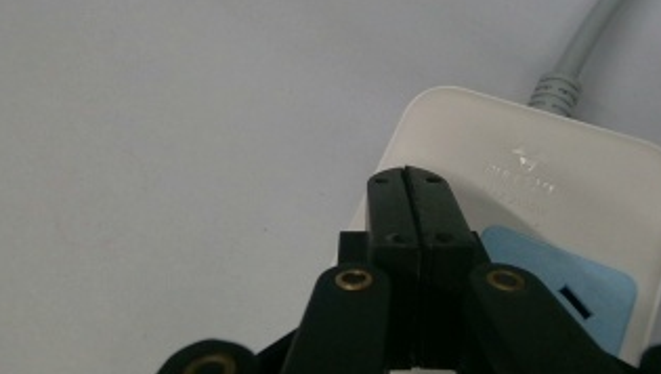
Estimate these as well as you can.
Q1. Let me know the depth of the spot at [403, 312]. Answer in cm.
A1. 7.4 cm.

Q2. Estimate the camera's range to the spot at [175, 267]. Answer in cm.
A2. 15.7 cm.

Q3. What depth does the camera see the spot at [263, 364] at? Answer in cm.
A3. 5.9 cm.

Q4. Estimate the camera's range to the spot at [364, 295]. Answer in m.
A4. 0.065 m.

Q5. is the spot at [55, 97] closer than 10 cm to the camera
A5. No.

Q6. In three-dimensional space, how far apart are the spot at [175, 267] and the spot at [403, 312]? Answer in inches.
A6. 4.1 in.

